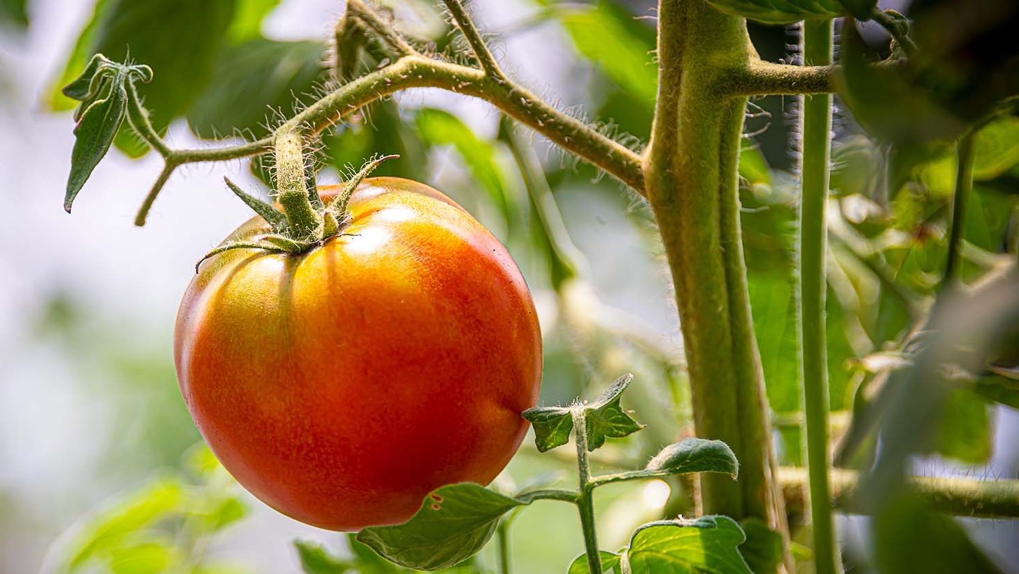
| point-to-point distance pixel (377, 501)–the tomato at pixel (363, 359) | 3.1 cm |
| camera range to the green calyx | 23.7 cm |
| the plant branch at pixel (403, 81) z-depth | 25.2 cm |
